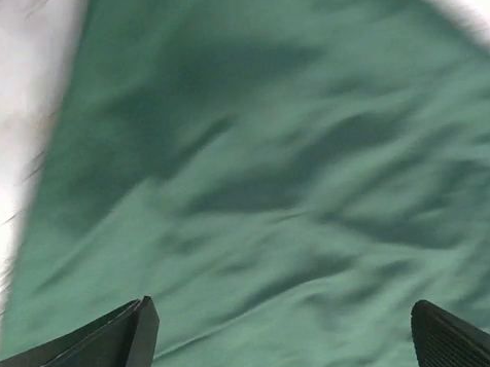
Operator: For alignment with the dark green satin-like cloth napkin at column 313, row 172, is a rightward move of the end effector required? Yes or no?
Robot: Yes
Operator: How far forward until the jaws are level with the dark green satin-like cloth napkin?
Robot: Along where the gripper points, the separation between its tips and the dark green satin-like cloth napkin is 9.4 centimeters.
